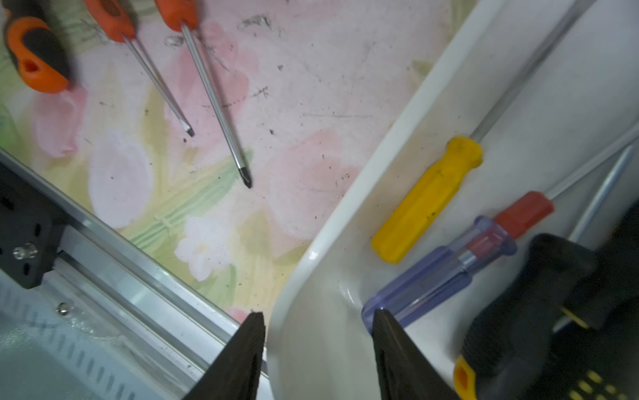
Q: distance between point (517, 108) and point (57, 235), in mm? Approx. 328 millimetres
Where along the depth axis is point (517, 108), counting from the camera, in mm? Approx. 113 millimetres
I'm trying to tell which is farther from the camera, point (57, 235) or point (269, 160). Point (57, 235)
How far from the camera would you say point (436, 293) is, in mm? Approx. 112 millimetres
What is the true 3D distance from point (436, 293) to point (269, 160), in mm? Approx. 117 millimetres
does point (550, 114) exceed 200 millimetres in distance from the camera No
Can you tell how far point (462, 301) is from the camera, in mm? Approx. 126 millimetres
